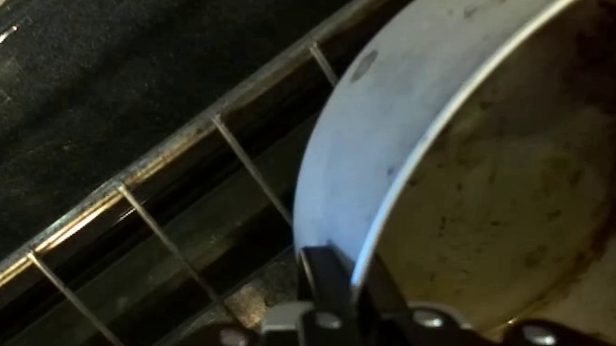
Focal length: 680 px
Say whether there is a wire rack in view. Yes, there is.
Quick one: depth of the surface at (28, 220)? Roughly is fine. ~410mm
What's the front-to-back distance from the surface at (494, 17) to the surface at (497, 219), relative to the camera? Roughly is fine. ~95mm
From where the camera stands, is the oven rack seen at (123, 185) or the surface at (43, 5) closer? The oven rack seen at (123, 185)
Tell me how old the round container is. Can't tell from the photo.
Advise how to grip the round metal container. Firmly by its rim, keeping it level.
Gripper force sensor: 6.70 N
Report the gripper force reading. 6.70 N
